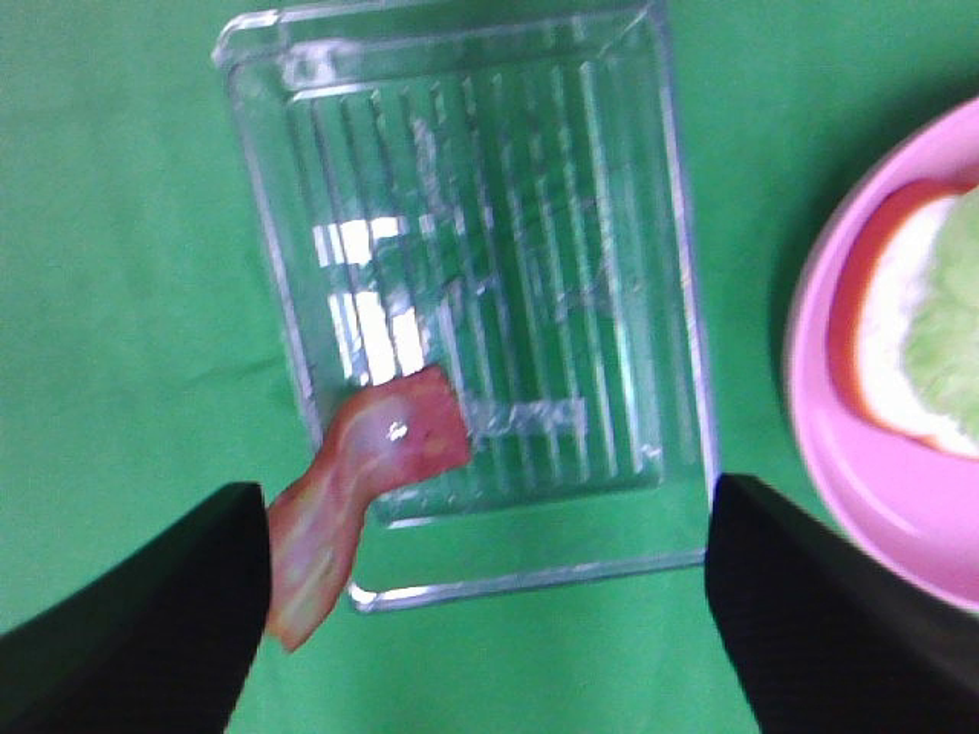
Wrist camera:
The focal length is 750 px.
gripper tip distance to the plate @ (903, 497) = 24 cm
